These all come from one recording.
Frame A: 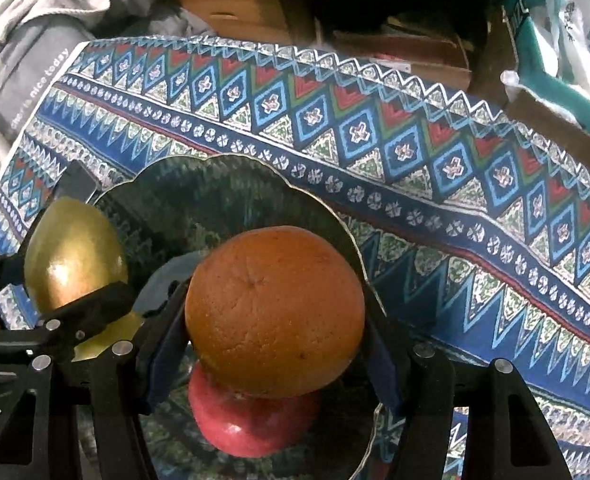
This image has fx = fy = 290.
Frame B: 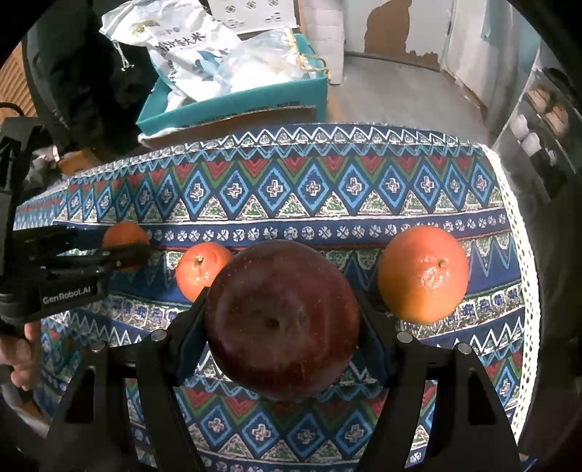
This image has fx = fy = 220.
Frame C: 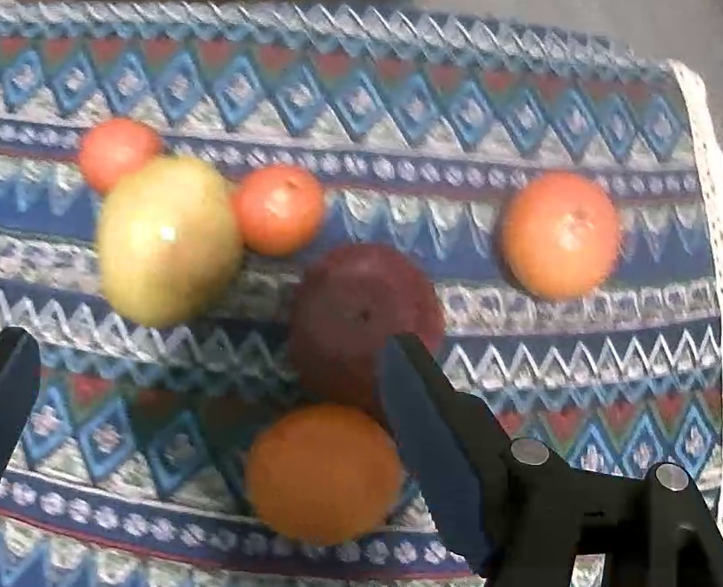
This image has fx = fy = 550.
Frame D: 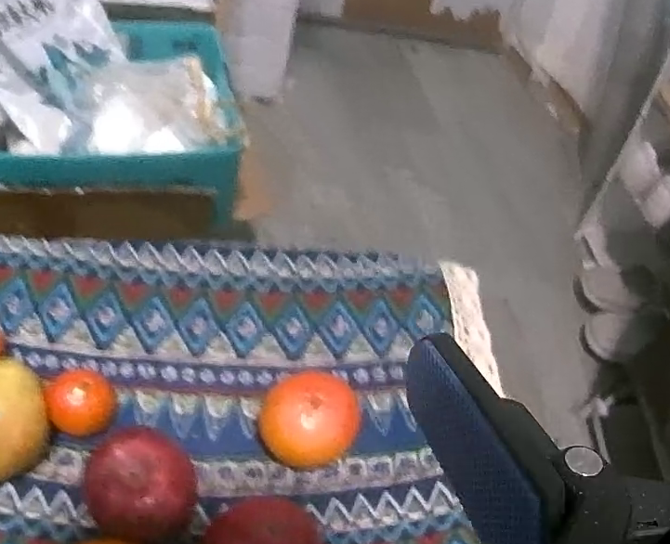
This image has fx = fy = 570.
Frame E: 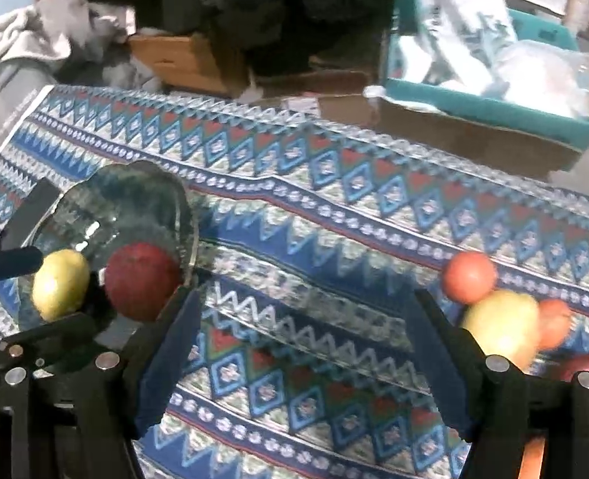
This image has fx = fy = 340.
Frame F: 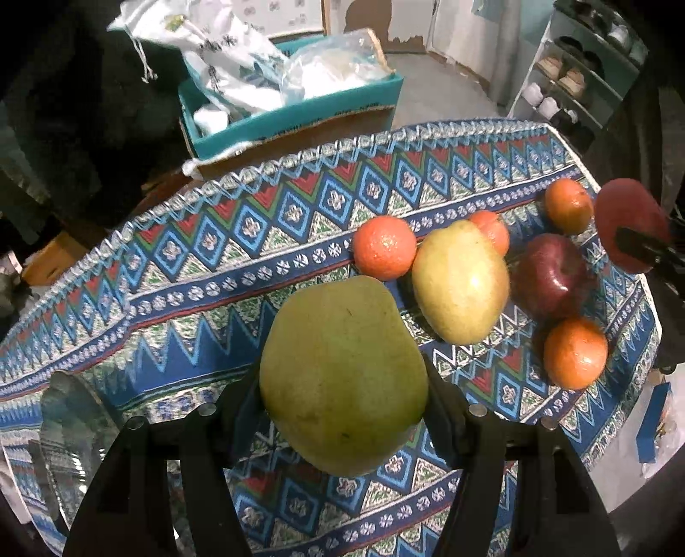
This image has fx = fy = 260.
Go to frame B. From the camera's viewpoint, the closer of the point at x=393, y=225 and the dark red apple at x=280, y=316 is the dark red apple at x=280, y=316.
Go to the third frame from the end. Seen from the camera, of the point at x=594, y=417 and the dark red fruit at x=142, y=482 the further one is the point at x=594, y=417.
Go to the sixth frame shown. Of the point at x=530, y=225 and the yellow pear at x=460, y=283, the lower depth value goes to the yellow pear at x=460, y=283.
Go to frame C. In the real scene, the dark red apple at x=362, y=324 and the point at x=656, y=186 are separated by 228 mm, point to point.
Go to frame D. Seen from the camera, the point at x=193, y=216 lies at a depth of 636 mm.
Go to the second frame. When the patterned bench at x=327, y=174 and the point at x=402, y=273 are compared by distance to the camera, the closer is the point at x=402, y=273.
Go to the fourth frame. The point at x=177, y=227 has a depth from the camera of 644 mm.
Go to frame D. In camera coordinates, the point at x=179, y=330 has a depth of 421 mm.
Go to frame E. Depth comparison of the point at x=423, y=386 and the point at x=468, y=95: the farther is the point at x=468, y=95.
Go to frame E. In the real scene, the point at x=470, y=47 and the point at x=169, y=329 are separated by 523 mm, point to point.
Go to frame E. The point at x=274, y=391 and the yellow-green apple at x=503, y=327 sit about 178 mm from each other.
